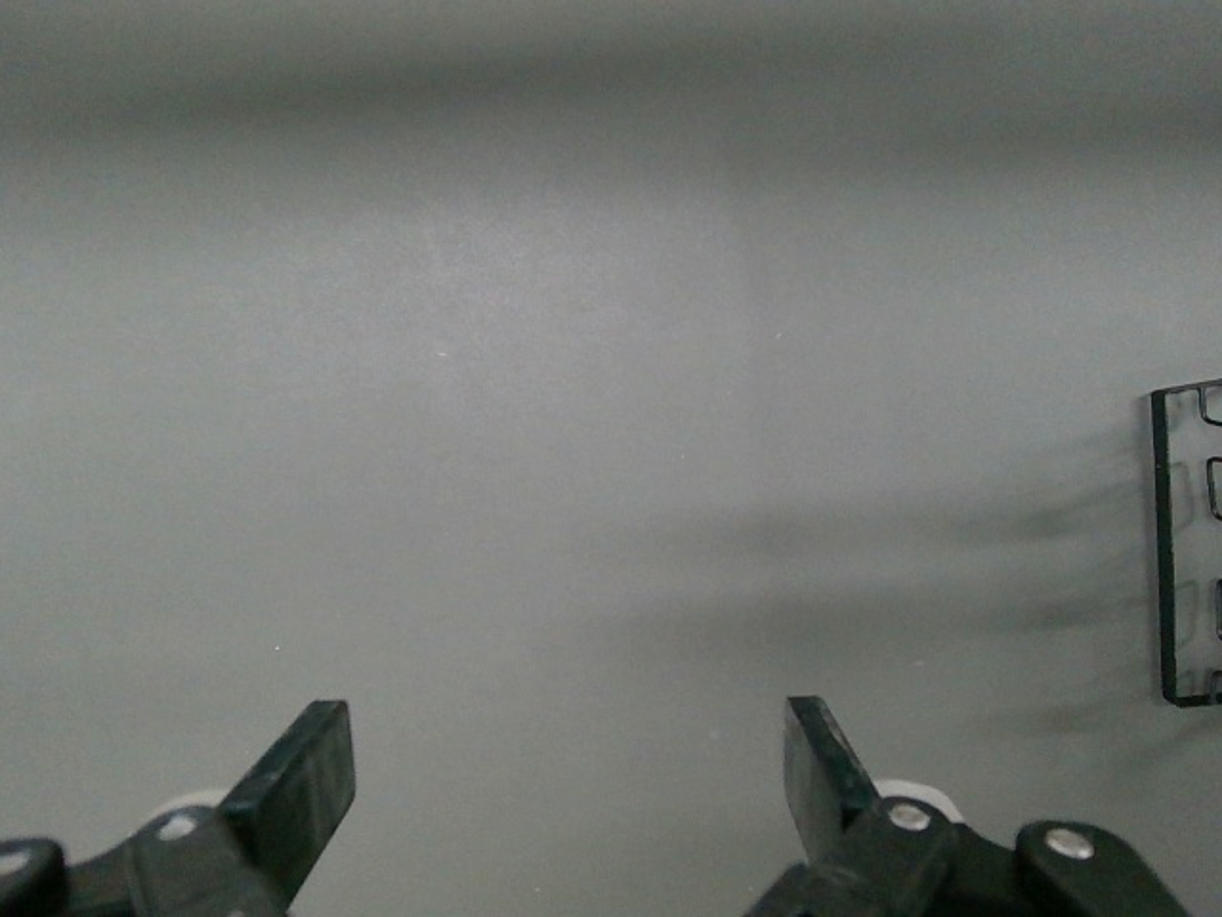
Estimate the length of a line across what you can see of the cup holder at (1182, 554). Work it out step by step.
Physical size ≈ 23.3 cm
Edge pixels: (1183, 384), (1183, 707)
Size in the image = 707 - 384 = 323 px
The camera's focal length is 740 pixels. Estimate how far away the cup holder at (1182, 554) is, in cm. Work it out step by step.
Distance from the camera = focal length × physical size / size in the image = 740 × 23.3 / 323 = 53.4 cm
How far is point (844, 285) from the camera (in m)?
0.505
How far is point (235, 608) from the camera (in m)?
0.546
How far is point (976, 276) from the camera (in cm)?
50.1
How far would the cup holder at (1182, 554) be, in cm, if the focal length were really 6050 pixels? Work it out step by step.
Distance from the camera = focal length × physical size / size in the image = 6050 × 23.3 / 323 = 436.4 cm
